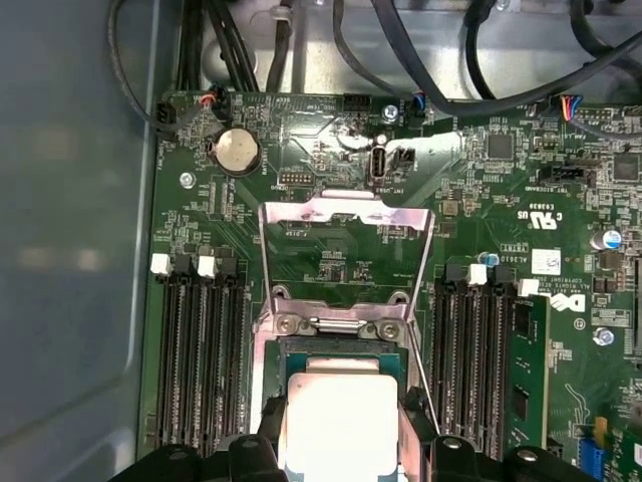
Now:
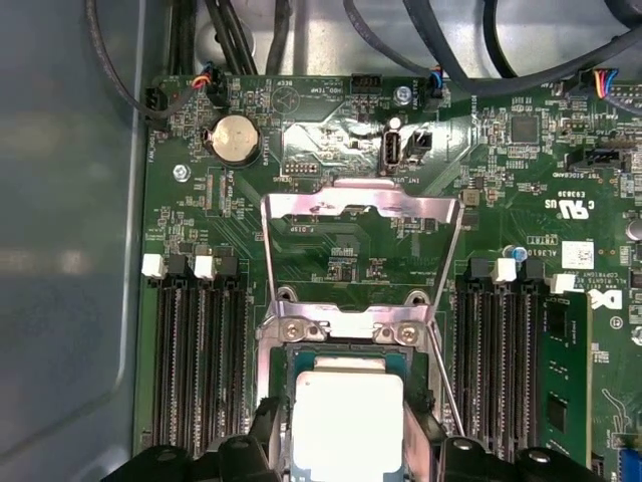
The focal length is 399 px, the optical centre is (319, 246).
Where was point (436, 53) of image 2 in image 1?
[417, 80]
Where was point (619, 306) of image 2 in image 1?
[582, 309]
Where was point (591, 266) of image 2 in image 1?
[558, 272]
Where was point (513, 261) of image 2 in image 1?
[484, 266]
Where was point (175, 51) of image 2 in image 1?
[183, 67]
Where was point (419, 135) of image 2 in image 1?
[404, 150]
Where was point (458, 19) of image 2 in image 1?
[444, 43]
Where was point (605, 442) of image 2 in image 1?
[566, 432]
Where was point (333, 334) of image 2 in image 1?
[322, 329]
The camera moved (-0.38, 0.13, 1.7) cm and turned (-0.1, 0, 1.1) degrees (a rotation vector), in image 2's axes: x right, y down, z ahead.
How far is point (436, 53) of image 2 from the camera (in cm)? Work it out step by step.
Match in image 1: (417, 80)
Lens distortion: small
Without the rotation = (417, 80) rotated by (0.1, 0, -1.1) degrees = (414, 77)
Parallax in y = 77 − 53 = 24 px
Pixels from centre = 77 − 246 = -169 px
Depth = (focal length × move down − pixels from centre × move ahead) ÷ parallax = (399 × 0.13 − (-169) × 1.7) ÷ 24 = (51.87 − (-287.3)) ÷ 24 = 339.17 ÷ 24 = 14.1 cm
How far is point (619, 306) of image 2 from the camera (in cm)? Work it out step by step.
Match in image 1: (582, 309)
Lens distortion: small
Without the rotation = (582, 309) rotated by (0.1, 0, -1.1) degrees = (583, 303)
Parallax in x = 583 − 619 = -36 px
Pixels from centre = 583 − 319 = 264 px
Depth = (focal length × move right − pixels from centre × move ahead) ÷ parallax = (399 × (-0.38) − 264 × 1.7) ÷ (-36) = (-151.62 − 448.8) ÷ (-36) = -600.42 ÷ (-36) = 16.7 cm
